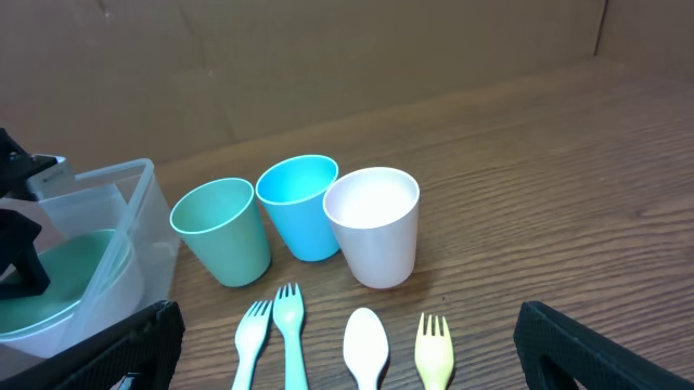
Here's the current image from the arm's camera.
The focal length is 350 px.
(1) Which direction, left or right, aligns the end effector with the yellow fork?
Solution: right
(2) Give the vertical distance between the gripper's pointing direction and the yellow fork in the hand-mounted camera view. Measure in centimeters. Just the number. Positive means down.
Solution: +12.8
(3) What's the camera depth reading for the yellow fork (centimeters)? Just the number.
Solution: 23.3
